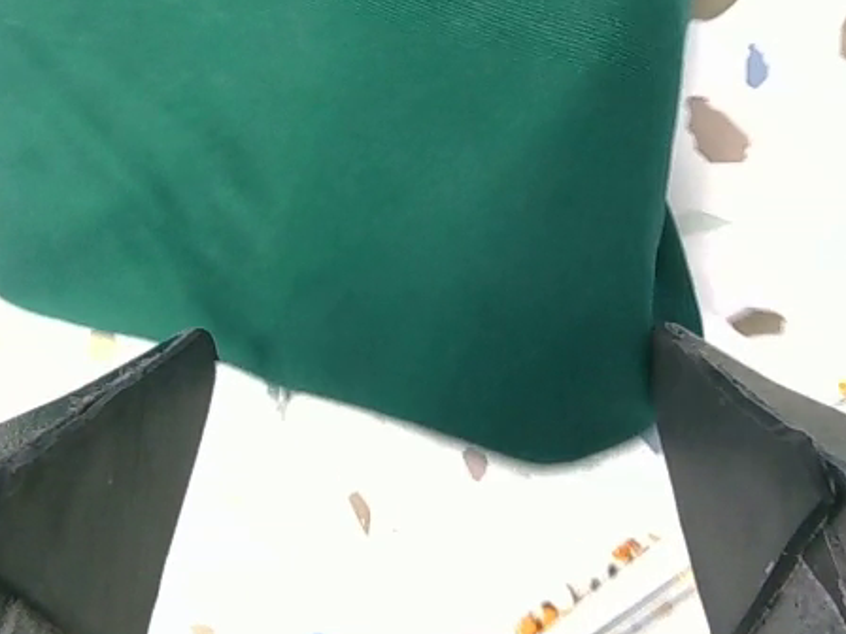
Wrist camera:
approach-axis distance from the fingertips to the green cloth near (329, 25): 5.8 cm.
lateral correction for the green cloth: Left.
